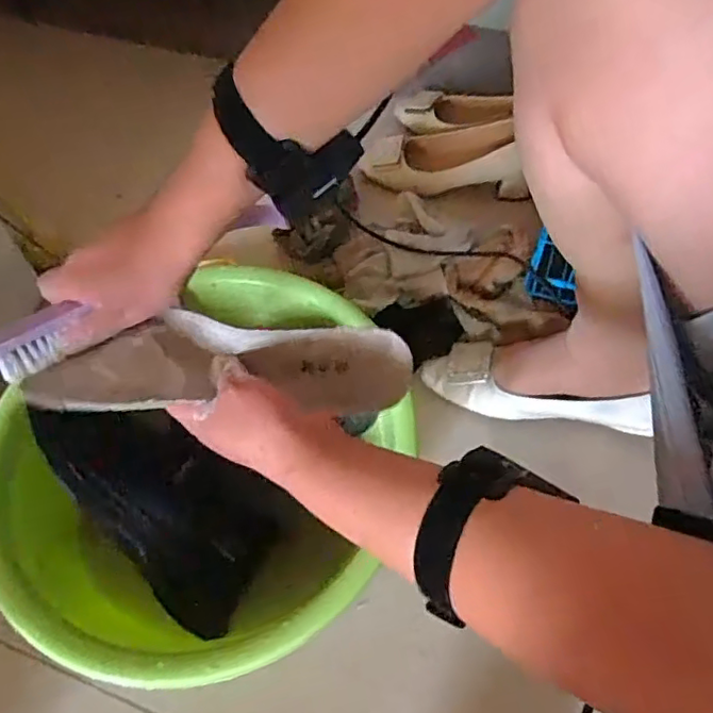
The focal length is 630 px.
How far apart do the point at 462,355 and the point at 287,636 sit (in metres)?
0.35

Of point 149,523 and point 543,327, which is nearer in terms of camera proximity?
point 149,523

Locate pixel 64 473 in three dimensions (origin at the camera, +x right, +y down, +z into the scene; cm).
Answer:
(-23.4, 9.3, 50.4)

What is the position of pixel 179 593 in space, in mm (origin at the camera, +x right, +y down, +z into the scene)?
(-140, 188, 502)

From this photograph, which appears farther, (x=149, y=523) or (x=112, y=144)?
(x=112, y=144)

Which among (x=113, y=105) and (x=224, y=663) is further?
(x=113, y=105)

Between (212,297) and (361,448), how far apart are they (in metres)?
0.32

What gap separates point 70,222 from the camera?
1527mm

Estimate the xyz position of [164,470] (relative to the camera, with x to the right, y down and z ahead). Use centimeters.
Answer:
(-16.4, 9.8, 53.8)

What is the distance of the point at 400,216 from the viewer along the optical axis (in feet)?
2.73

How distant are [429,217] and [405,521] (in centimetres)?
58.4

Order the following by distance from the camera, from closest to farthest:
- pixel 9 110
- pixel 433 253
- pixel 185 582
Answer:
1. pixel 185 582
2. pixel 433 253
3. pixel 9 110

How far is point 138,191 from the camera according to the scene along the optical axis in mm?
1551

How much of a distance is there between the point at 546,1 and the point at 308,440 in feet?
0.82

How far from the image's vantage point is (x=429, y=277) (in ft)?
2.45

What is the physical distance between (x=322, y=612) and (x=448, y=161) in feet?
2.04

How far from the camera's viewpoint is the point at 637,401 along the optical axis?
596 mm

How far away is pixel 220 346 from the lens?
0.43 metres

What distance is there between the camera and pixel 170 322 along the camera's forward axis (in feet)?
1.43

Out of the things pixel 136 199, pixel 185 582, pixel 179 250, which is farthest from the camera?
pixel 136 199

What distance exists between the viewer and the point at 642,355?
57.9 cm

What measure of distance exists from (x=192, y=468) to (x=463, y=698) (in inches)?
11.96

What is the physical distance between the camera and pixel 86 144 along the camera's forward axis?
4.799ft
